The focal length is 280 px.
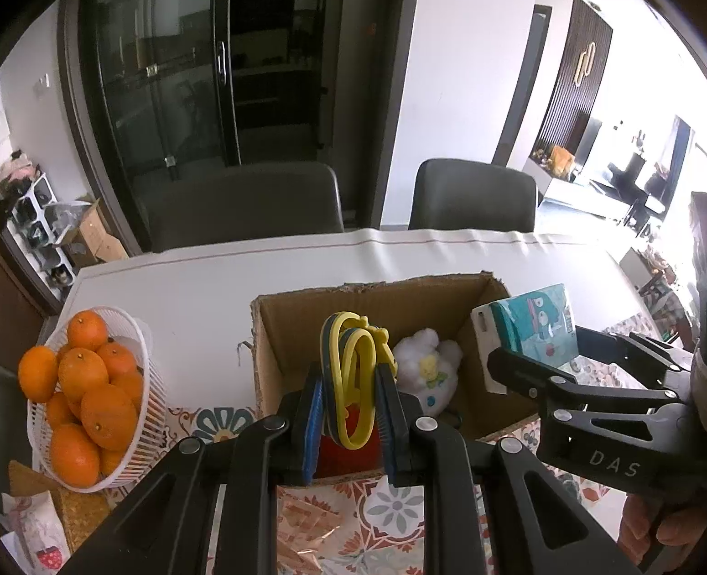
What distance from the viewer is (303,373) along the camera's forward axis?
321 millimetres

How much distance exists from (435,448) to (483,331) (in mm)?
97

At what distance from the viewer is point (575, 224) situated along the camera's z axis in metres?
2.16

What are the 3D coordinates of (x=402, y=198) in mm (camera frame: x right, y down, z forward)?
(265, -483, 1450)

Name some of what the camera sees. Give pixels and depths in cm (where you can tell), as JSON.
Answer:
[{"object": "printed packet", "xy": [29, 533]}, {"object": "white basket", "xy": [148, 401], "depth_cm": 21.5}, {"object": "open cardboard box", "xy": [307, 319], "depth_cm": 24.5}, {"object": "white plush toy", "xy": [428, 373], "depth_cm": 26.1}]

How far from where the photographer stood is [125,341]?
29.1 centimetres

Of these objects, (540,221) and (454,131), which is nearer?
(454,131)

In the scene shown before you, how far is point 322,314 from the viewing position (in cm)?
24.6

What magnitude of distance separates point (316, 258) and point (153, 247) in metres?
0.33

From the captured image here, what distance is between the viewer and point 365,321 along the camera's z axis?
0.12 m

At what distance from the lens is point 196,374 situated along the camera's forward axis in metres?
0.31

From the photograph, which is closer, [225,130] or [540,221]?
[225,130]

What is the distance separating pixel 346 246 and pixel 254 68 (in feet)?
9.14

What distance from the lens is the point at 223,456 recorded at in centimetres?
6.3

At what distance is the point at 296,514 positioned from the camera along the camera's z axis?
208 millimetres

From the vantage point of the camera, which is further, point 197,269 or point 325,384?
point 197,269

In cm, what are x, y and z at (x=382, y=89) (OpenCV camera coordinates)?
(13.4, -90.4, 104.4)

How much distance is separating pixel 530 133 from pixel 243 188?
9.211 feet
